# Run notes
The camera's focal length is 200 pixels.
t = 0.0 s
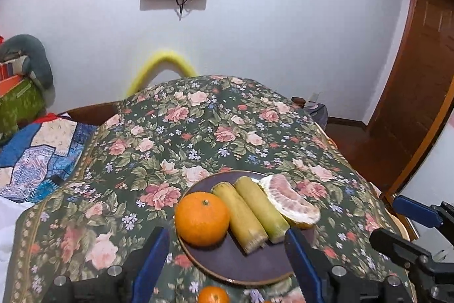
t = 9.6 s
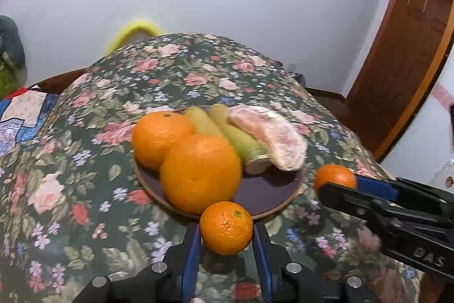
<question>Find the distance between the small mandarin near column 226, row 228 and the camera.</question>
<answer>11.0 cm</answer>
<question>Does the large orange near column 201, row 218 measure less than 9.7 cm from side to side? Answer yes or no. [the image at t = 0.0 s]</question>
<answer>Yes</answer>
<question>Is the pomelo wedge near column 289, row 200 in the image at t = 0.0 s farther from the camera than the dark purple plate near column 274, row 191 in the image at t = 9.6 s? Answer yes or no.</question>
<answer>Yes</answer>
